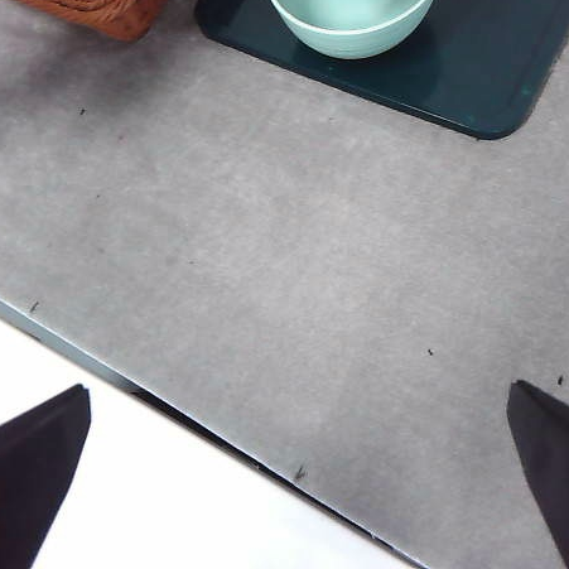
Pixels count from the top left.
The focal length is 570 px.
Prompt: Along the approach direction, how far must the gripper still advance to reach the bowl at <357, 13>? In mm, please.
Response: 361 mm.

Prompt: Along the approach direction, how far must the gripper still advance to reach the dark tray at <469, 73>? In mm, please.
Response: 315 mm.

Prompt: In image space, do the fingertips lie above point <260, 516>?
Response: Yes.

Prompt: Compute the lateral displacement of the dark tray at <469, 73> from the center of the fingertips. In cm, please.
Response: 11.9 cm right.

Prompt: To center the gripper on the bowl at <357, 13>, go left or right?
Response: Right.

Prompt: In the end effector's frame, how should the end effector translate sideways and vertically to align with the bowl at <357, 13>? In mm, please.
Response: 44 mm right / 93 mm up.

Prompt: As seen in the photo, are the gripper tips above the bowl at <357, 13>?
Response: No.

